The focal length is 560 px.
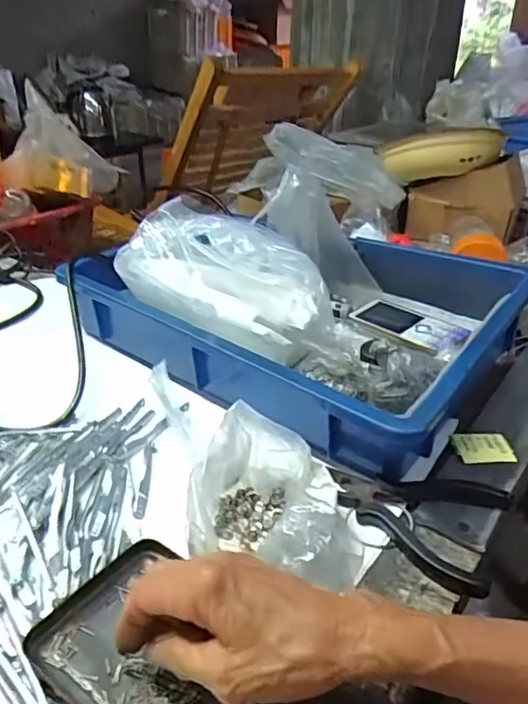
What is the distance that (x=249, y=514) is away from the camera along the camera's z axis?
40.1cm

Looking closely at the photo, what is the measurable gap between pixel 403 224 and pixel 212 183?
942 millimetres

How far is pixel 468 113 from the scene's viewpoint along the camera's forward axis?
1703 mm

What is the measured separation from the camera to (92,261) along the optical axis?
24.94 inches

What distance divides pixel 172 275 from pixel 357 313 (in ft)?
0.725

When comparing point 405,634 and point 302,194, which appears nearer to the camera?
point 405,634

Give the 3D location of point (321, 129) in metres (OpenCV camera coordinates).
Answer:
(0.210, -0.818, 2.059)

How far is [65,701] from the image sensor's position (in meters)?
0.283

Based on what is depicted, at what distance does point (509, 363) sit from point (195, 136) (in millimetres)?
1273

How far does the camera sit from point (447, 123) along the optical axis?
1.676m

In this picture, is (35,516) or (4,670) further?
(35,516)

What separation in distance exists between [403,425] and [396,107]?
1803 millimetres

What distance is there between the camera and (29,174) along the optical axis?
1.069 metres

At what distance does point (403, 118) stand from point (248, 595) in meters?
2.066

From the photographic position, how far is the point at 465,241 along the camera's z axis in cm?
72.6

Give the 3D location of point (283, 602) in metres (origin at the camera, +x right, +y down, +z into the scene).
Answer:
(0.009, 0.114, 0.255)

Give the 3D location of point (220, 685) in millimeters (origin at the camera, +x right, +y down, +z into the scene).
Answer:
(-19, 144, 242)

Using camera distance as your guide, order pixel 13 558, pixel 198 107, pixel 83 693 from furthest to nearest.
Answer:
pixel 198 107
pixel 13 558
pixel 83 693

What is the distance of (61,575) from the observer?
1.150 ft

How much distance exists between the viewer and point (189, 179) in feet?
5.692

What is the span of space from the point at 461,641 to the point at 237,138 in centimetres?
156.3

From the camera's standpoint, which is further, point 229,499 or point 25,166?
point 25,166

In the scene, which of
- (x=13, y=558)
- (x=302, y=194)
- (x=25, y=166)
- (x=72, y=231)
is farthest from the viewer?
(x=72, y=231)
